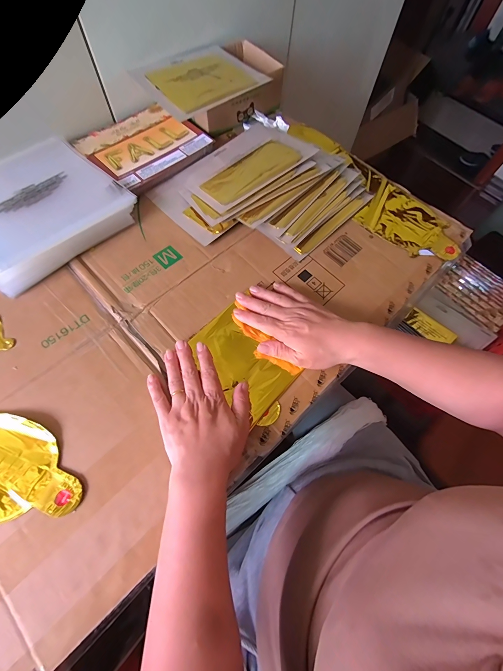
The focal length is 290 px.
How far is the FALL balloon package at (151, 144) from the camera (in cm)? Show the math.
Edges: (73, 146), (213, 139)
Actual span ≈ 24.9 cm
Span in the image = sqrt((213 - 73)^2 + (146 - 139)^2) = 140 px
Depth = focal length * actual span / span in the image = 290 * 24.9 / 140 = 51.6 cm
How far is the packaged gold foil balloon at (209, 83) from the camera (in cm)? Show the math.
Edges: (130, 74), (271, 80)
Actual span ≈ 24.3 cm
Span in the image = sqrt((271 - 130)^2 + (80 - 74)^2) = 141 px
Depth = focal length * actual span / span in the image = 290 * 24.3 / 141 = 50.0 cm
